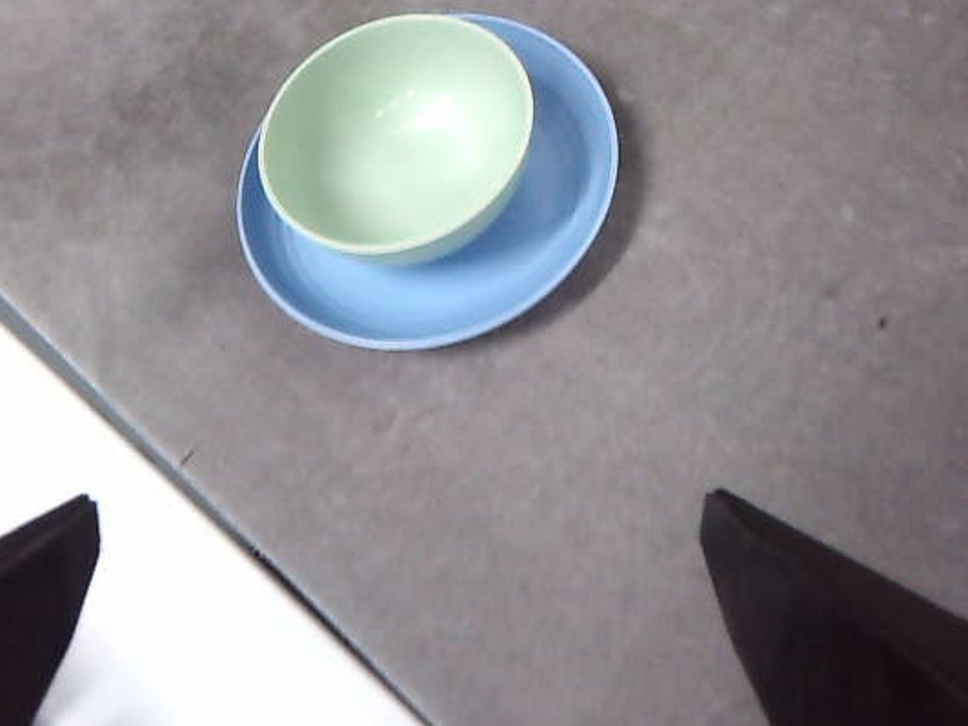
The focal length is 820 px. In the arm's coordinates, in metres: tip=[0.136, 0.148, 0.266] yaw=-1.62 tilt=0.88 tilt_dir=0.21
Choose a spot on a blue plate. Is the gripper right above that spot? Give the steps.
Blue plate: pixel (559, 197)
Where the gripper would land: (577, 661)
Offset right in the image ≈ 0.012 m (as if seen from straight overhead; perspective puts the point's pixel left of the landing spot)
Offset up in the image ≈ 0.215 m
Image right, in the arm's axes = (cos(yaw), sin(yaw)) = (cos(-1.62), sin(-1.62)) = (-0.049, -0.999)
Image up, in the arm's axes = (-sin(yaw), cos(yaw)) = (0.999, -0.049)
Move = offset right × image right + offset up × image up = 0.012 × (-0.049, -0.999) + 0.215 × (0.999, -0.049) = (0.214, -0.023) m
Target = tip + move = (0.136, 0.148) + (0.214, -0.023) = (0.350, 0.125) m
Length of the move = √(0.214² + (-0.023)²) = 0.215 m
Lined up (within 0.02 m)? 0.215 ≥ 0.02, so no
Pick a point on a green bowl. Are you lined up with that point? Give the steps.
Green bowl: pixel (395, 133)
Where the gripper would land: (577, 661)
Offset right in the image ≈ -0.070 m
Offset up in the image ≈ 0.263 m
Image right, in the arm's axes = (cos(yaw), sin(yaw)) = (cos(-1.62), sin(-1.62)) = (-0.049, -0.999)
Image up, in the arm's axes = (-sin(yaw), cos(yaw)) = (0.999, -0.049)
Move = offset right × image right + offset up × image up = -0.070 × (-0.049, -0.999) + 0.263 × (0.999, -0.049) = (0.266, 0.057) m
Target = tip + move = (0.136, 0.148) + (0.266, 0.057) = (0.402, 0.205) m
Length of the move = √(0.266² + 0.057²) = 0.272 m
Lined up (within 0.02 m)? 0.272 ≥ 0.02, so no
